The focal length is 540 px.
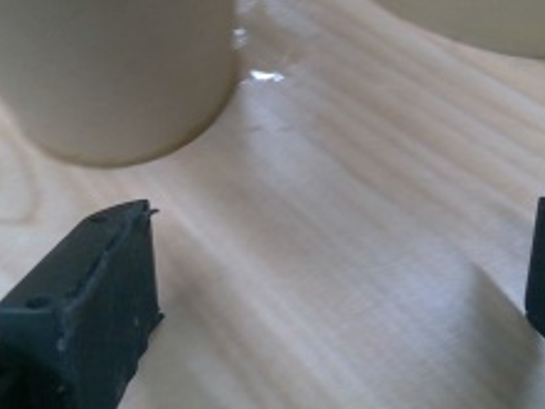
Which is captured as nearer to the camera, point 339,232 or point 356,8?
point 339,232

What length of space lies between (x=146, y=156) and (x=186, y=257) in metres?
0.03

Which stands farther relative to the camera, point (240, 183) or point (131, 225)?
point (240, 183)

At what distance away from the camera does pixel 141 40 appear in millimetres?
89

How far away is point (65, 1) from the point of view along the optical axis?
0.08 metres

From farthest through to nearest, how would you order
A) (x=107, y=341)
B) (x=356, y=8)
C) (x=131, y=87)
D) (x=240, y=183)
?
(x=356, y=8)
(x=240, y=183)
(x=131, y=87)
(x=107, y=341)

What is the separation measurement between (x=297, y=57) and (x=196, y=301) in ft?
0.22

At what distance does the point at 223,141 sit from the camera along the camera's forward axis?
4.89 inches

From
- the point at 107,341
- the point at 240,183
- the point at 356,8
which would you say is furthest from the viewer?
the point at 356,8

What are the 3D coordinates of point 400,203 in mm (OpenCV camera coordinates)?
(28, 0, 116)

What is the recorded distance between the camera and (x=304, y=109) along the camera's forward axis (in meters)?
0.13

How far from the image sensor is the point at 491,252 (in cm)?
11.1

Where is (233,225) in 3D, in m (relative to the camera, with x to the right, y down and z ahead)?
(-0.008, 0.004, 0.115)

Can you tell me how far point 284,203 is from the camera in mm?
117

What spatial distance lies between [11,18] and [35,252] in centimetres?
5.1

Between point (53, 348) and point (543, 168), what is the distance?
0.354 ft

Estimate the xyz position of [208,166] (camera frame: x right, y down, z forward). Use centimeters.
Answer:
(-1.4, -0.9, 12.1)

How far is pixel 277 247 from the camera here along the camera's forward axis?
11.2 cm

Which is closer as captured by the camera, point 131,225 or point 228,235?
point 131,225

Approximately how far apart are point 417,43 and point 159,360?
0.10 meters

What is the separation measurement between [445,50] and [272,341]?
8.6 centimetres

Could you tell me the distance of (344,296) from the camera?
0.351 ft

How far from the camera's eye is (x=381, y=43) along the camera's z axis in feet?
0.45
